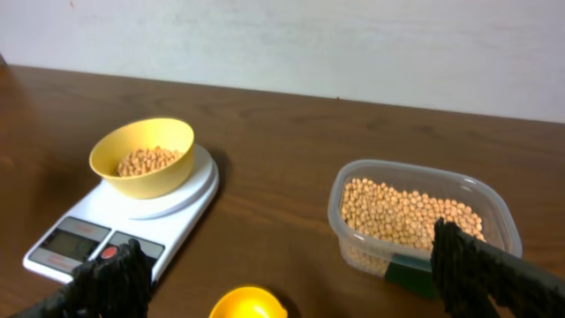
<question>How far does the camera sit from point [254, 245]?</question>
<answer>0.323 meters</answer>
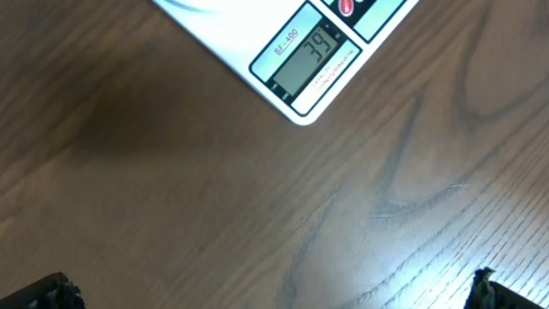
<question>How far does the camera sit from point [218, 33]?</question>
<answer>0.296 meters</answer>
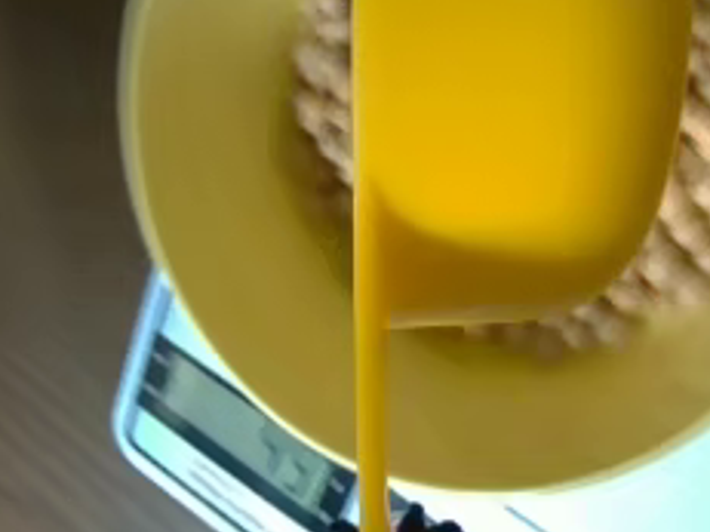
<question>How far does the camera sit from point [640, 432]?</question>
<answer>0.149 meters</answer>
